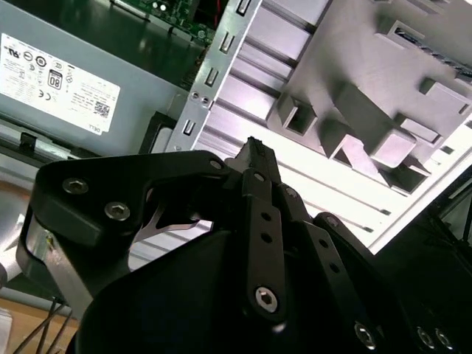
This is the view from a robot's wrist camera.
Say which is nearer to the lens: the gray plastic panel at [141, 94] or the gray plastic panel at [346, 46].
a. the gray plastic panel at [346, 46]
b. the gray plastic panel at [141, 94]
b
